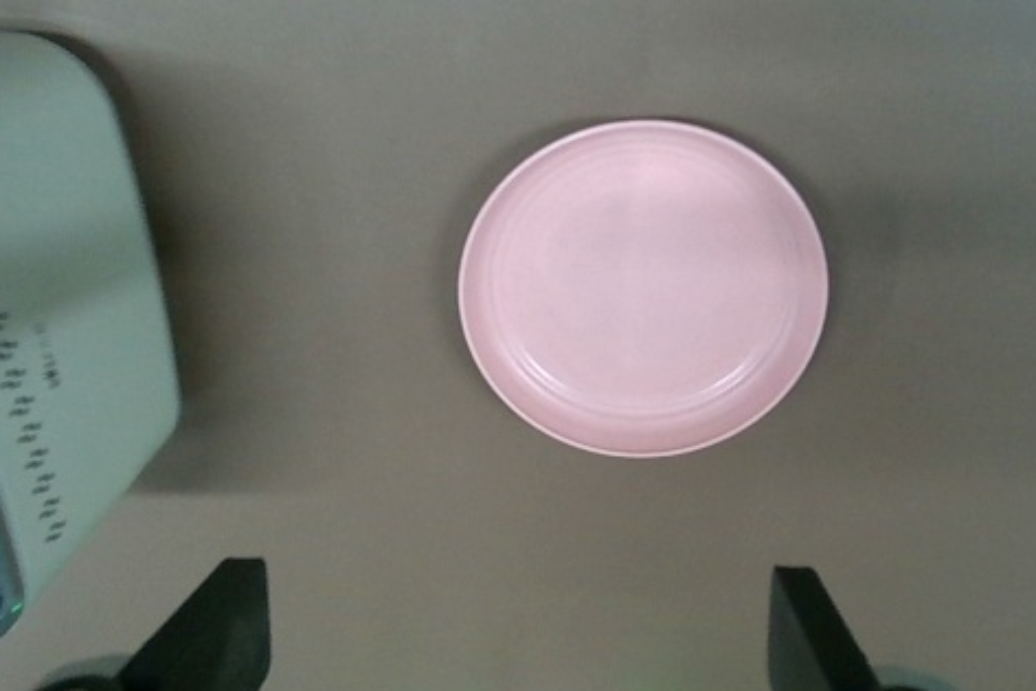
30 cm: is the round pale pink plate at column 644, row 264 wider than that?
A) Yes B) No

B) No

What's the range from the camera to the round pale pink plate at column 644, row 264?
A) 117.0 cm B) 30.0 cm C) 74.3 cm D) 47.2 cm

D) 47.2 cm

